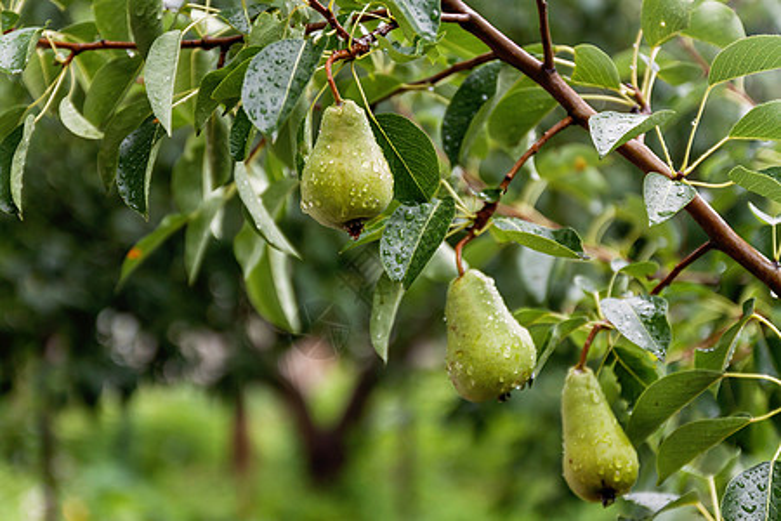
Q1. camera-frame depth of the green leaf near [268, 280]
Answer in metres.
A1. It's about 0.919m away.

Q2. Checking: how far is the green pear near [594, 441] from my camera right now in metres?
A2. I'd say 0.722m.

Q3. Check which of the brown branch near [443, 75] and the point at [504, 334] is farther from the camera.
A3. The brown branch near [443, 75] is the farther one.

